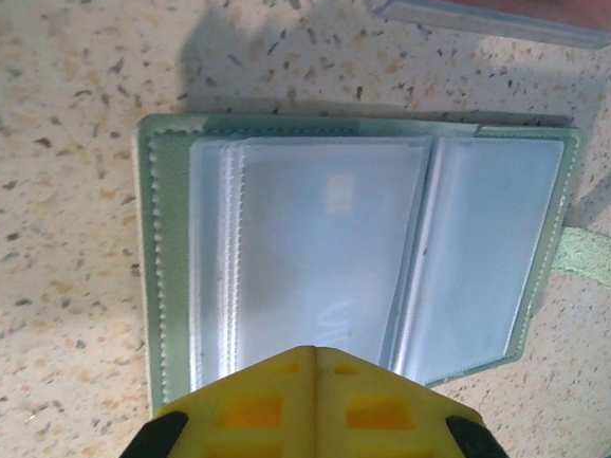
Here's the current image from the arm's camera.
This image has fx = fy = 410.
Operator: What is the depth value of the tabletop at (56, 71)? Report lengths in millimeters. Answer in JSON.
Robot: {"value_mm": 80}
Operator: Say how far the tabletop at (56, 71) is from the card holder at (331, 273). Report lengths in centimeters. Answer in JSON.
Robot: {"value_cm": 8.0}
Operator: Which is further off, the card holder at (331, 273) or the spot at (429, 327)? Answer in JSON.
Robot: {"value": "spot at (429, 327)"}
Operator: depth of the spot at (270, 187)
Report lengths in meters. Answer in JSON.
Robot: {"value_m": 0.098}
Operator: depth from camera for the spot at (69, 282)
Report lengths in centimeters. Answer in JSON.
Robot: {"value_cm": 9.6}
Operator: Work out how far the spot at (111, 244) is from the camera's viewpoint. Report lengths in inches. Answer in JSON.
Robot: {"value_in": 3.8}
